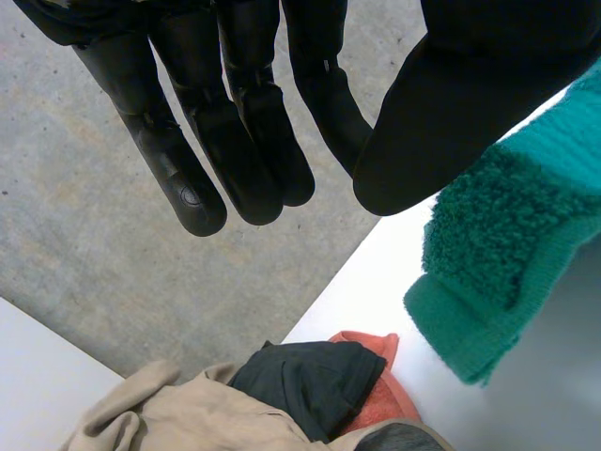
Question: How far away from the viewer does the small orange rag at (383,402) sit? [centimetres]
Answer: about 28.8cm

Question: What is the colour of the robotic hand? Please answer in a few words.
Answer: It is black.

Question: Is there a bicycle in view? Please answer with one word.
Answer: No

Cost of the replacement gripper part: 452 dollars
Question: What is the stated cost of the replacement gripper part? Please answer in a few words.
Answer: 452 dollars

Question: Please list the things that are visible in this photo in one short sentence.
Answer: The photo shows a black robotic hand, a green towel, a pile of fabric items, white surfaces and a speckled floor.

